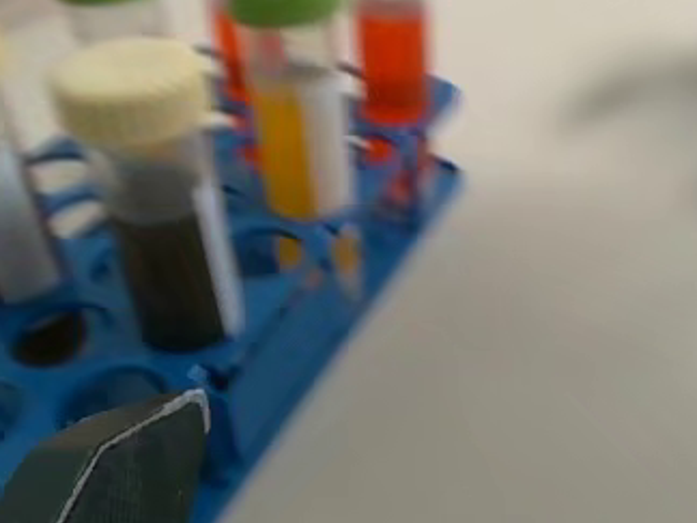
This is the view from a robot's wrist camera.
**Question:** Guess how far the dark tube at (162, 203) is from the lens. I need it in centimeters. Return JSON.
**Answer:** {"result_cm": 21.3}

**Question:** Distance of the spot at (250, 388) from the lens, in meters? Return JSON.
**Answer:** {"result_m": 0.244}

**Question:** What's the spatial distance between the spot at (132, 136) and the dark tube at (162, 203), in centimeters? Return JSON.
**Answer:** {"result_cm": 2.0}

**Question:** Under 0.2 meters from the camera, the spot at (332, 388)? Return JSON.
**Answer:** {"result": false}

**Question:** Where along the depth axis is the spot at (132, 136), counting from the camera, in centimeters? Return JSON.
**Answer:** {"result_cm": 19.9}

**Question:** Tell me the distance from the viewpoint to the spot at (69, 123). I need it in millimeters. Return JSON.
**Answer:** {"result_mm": 202}

